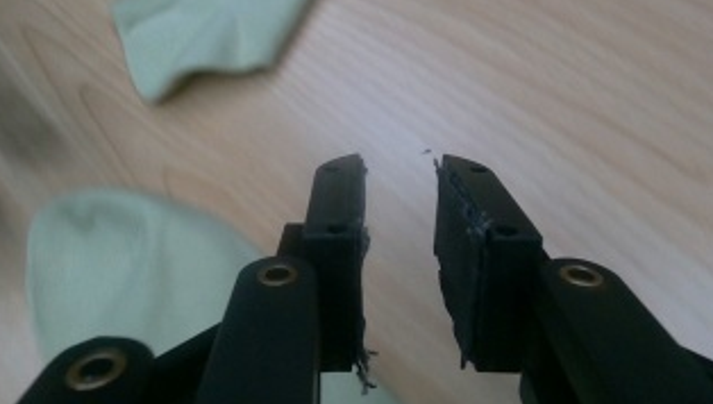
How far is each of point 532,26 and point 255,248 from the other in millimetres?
145

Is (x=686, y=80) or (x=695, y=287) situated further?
(x=686, y=80)

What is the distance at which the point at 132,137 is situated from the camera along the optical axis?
0.19 m

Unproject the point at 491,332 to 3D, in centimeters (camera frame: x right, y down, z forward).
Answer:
(2.2, 2.1, 8.2)

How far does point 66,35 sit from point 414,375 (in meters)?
0.20

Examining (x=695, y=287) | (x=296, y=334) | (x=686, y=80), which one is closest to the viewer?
(x=296, y=334)

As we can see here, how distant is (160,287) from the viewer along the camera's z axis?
0.551 ft

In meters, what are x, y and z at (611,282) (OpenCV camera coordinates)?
(0.037, 0.012, 0.072)

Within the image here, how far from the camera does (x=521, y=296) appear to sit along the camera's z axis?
0.08 metres

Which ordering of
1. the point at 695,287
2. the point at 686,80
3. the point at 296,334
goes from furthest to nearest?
1. the point at 686,80
2. the point at 695,287
3. the point at 296,334

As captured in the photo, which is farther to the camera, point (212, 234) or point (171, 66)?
point (171, 66)

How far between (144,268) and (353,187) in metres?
0.11

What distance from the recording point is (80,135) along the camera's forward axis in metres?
0.19

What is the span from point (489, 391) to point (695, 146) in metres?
0.12

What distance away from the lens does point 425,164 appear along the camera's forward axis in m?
0.18

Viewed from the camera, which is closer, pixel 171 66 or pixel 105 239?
pixel 105 239

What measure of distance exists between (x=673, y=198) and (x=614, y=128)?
0.105 ft

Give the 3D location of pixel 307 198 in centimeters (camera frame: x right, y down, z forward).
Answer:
(-1.8, -0.1, 17.8)

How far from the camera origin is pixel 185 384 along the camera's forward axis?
0.217 feet

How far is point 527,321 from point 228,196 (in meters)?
0.13

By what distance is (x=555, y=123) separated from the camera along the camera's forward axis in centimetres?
18.6

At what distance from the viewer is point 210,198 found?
18.0 centimetres

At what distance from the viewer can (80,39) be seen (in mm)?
212
